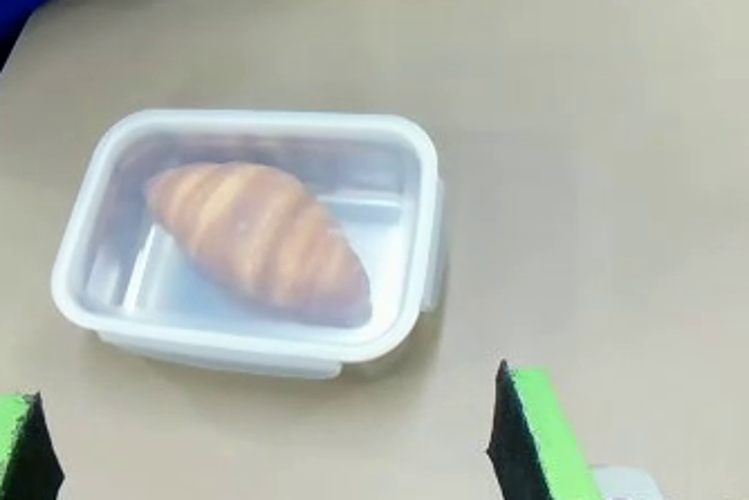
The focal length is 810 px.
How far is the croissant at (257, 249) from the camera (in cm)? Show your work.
Physical size ≈ 6.6 cm
Edge pixels: (223, 284), (312, 195)
Size in pixels = sqrt((312 - 223)^2 + (284 - 195)^2) = 126 px
Depth = focal length * physical size / size in pixels = 810 * 6.6 / 126 = 42.4 cm
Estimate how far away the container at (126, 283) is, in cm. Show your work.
Physical size ≈ 19.3 cm
Edge pixels: (65, 236), (439, 250)
Size in pixels = sqrt((439 - 65)^2 + (250 - 236)^2) = 374 px
Depth = focal length * physical size / size in pixels = 810 * 19.3 / 374 = 41.8 cm
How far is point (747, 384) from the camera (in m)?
0.348
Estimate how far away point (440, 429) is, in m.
0.382
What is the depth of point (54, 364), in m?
0.453
